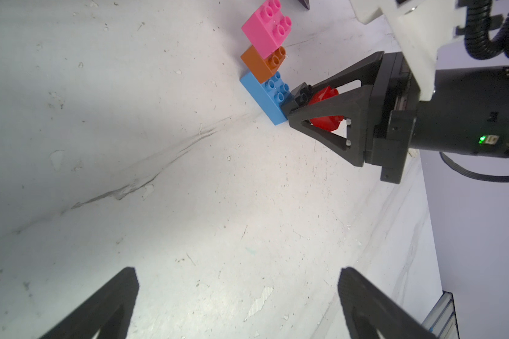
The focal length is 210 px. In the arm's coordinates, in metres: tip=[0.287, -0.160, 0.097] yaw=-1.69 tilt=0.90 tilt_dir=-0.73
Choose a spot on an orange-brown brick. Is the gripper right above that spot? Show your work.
Orange-brown brick: at (262, 68)
Spot straight below the gripper: (181, 253)
Offset right in the image ≈ 0.058 m
Offset up in the image ≈ 0.154 m
Image right, in the arm's axes = (cos(yaw), sin(yaw)) = (cos(-1.69), sin(-1.69)) = (-0.119, -0.993)
Image up, in the arm's axes = (-sin(yaw), cos(yaw)) = (0.993, -0.119)
Move = offset right × image right + offset up × image up = 0.058 × (-0.119, -0.993) + 0.154 × (0.993, -0.119) = (0.146, -0.076) m
Target = tip + move = (0.287, -0.160) + (0.146, -0.076) = (0.433, -0.236) m
Distance to move = √(0.146² + (-0.076)²) = 0.165 m
Lined up (within 0.02 m)? 0.165 ≥ 0.02, so no
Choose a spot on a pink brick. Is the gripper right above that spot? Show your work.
Pink brick: at (267, 26)
Spot straight below the gripper: (181, 253)
Offset right in the image ≈ 0.041 m
Offset up in the image ≈ 0.168 m
Image right, in the arm's axes = (cos(yaw), sin(yaw)) = (cos(-1.69), sin(-1.69)) = (-0.119, -0.993)
Image up, in the arm's axes = (-sin(yaw), cos(yaw)) = (0.993, -0.119)
Move = offset right × image right + offset up × image up = 0.041 × (-0.119, -0.993) + 0.168 × (0.993, -0.119) = (0.162, -0.061) m
Target = tip + move = (0.287, -0.160) + (0.162, -0.061) = (0.449, -0.221) m
Distance to move = √(0.162² + (-0.061)²) = 0.173 m
Lined up (within 0.02 m)? 0.173 ≥ 0.02, so no
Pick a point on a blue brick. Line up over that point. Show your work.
Blue brick: at (271, 93)
Spot straight below the gripper: (181, 253)
Offset right in the image ≈ 0.080 m
Offset up in the image ≈ 0.141 m
Image right, in the arm's axes = (cos(yaw), sin(yaw)) = (cos(-1.69), sin(-1.69)) = (-0.119, -0.993)
Image up, in the arm's axes = (-sin(yaw), cos(yaw)) = (0.993, -0.119)
Move = offset right × image right + offset up × image up = 0.080 × (-0.119, -0.993) + 0.141 × (0.993, -0.119) = (0.130, -0.096) m
Target = tip + move = (0.287, -0.160) + (0.130, -0.096) = (0.417, -0.256) m
Distance to move = √(0.130² + (-0.096)²) = 0.162 m
Lined up already (within 0.02 m)? 0.162 ≥ 0.02, so no
